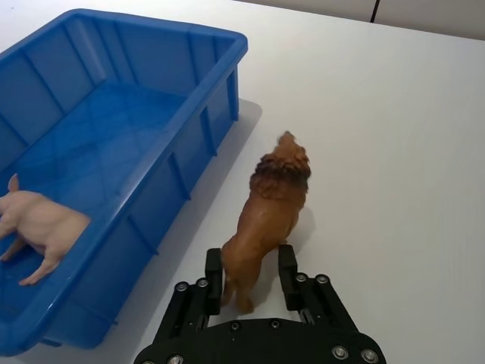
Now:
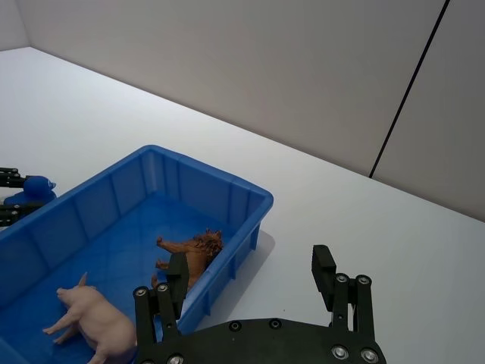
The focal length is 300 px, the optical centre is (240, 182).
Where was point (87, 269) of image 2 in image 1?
[32, 177]
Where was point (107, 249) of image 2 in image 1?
[54, 152]
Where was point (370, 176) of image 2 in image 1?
[372, 20]
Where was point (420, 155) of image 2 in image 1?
out of view
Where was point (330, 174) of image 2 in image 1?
[321, 27]
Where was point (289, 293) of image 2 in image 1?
hidden
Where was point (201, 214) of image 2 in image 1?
[166, 93]
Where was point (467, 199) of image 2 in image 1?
out of view
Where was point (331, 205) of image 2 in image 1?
[326, 60]
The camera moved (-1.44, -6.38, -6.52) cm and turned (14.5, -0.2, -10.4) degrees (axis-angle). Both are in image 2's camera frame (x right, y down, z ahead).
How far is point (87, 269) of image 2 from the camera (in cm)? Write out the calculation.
Same point in image 1: (32, 177)
Lens distortion: small
With the camera's turn undone = (32, 177) rotated by (-14.5, 0.2, 10.4) degrees = (28, 215)
Shift in x = 28 - 87 = -59 px
Pixels from centre = 28 - 240 = -212 px
Depth = (focal length * move right - pixels from centre * move ahead) / shift = (300 * (-1.44) - (-212) * (-6.52)) / (-59) = (-432 - 1382.24) / (-59) = -1814.24 / (-59) = 30.7 cm
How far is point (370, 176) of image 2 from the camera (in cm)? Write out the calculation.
Same point in image 1: (372, 20)
Lens distortion: small
With the camera's turn undone = (372, 20) rotated by (-14.5, 0.2, 10.4) degrees = (380, 131)
Shift in y = 131 - 176 = -45 px
Pixels from centre = 131 - 182 = -51 px
Depth = (focal length * move down - pixels from centre * move ahead) / shift = (300 * (-6.38) - (-51) * (-6.52)) / (-45) = (-1914 - 332.52) / (-45) = -2246.52 / (-45) = 49.9 cm
